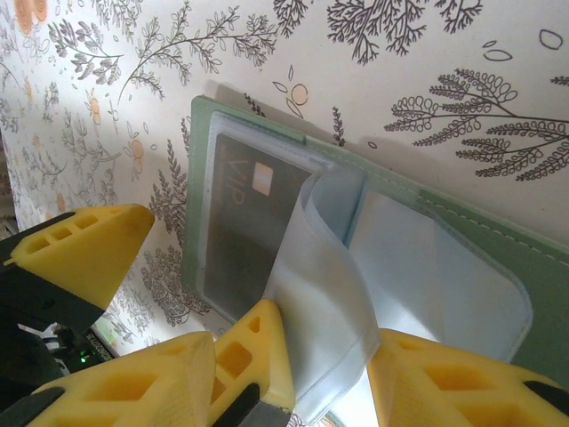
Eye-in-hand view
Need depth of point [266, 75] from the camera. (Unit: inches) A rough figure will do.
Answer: About 5 in.
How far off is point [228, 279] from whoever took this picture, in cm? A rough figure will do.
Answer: About 16 cm.
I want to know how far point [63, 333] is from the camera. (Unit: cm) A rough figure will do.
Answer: About 36 cm.
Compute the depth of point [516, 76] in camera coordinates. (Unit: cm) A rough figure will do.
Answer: About 8 cm.
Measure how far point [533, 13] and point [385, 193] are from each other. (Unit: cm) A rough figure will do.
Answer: About 5 cm.
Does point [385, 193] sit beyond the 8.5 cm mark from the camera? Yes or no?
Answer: Yes.
